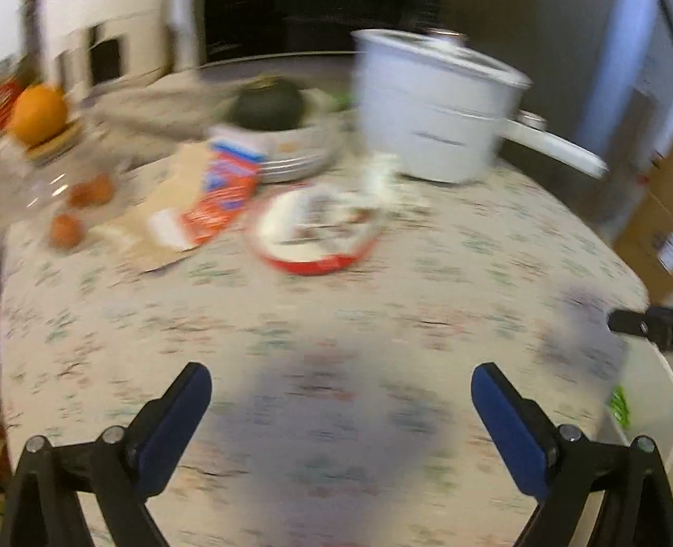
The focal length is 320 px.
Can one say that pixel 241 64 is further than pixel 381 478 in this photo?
Yes

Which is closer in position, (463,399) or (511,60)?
(463,399)

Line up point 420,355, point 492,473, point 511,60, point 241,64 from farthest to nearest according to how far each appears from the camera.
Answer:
point 511,60
point 241,64
point 420,355
point 492,473

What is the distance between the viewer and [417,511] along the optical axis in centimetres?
16.4

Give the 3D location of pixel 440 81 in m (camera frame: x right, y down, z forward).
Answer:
(0.113, -0.212, 0.292)

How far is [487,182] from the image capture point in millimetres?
440

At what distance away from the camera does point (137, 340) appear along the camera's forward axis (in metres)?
0.225

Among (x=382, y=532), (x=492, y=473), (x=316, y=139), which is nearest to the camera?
(x=382, y=532)

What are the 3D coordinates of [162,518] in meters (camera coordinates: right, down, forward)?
(-0.117, 0.162, 0.140)

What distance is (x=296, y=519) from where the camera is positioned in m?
0.157

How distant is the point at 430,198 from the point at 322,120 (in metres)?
0.166

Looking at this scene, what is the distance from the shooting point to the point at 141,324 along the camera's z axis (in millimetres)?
236

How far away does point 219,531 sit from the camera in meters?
0.144

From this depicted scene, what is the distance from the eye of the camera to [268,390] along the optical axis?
0.712 ft

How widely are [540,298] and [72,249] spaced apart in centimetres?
53.3

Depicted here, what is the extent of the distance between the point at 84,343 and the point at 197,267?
0.441 ft

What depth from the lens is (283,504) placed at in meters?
0.163

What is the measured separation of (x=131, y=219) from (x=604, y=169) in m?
0.700

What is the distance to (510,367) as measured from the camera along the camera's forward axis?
0.240 metres

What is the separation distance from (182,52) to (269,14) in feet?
0.598

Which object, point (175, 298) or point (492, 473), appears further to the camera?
point (175, 298)

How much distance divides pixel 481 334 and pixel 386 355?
0.092 metres

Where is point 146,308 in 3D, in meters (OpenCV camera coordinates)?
(-0.169, 0.030, 0.247)
